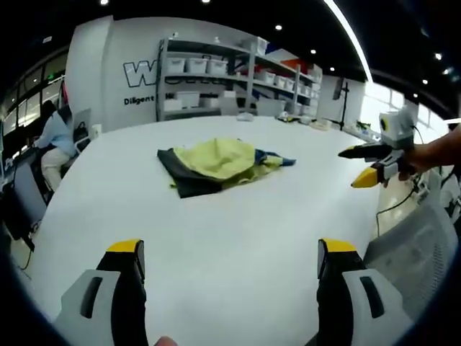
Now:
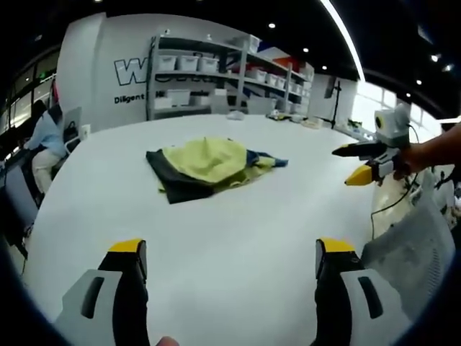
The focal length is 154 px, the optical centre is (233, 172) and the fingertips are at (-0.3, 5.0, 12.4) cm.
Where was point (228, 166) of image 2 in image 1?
[237, 164]
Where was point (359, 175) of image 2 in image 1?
[365, 177]
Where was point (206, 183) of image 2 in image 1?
[215, 179]
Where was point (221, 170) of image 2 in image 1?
[230, 168]
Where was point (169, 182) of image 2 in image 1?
[180, 178]
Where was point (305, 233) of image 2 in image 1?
[310, 231]
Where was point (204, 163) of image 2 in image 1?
[215, 161]
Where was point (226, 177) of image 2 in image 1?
[235, 174]
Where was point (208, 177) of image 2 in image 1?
[218, 174]
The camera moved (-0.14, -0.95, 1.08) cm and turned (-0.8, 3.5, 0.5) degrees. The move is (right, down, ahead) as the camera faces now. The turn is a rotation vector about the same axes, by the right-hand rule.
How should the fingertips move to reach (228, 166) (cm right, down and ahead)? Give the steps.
Same point in image 1: (237, 164)
Lens distortion: small
With the camera's turn undone = (237, 164) rotated by (0.8, -3.5, -0.5) degrees = (228, 162)
Shift in y = 162 - 166 = -4 px, too small to triangulate
Estimated depth ~ 36.8 cm
Right of the camera = (x - centre x) * depth / focal length = (228 - 233) * 36.8 / 154 = -1.2 cm
Down from the camera = (y - centre y) * depth / focal length = (166 - 172) * 36.8 / 154 = -1.4 cm
Offset = (right, down, depth) - fingertips = (-1.2, -1.4, 36.8) - (-0.3, 5.0, 12.4) = (-0.9, -6.4, 24.4) cm
If I closed now, would that point be between the fingertips? no
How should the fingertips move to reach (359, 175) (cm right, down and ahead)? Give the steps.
Same point in image 1: (365, 177)
Lens distortion: too large to triangulate
Estimated depth ~ 17.3 cm
Right of the camera ~ 19.0 cm
Down from the camera ~ 0.4 cm
Offset = (right, down, depth) - fingertips = (19.0, 0.4, 17.3) - (-0.3, 5.0, 12.4) = (19.3, -4.6, 4.9) cm
If I closed now, would that point be between the fingertips? no
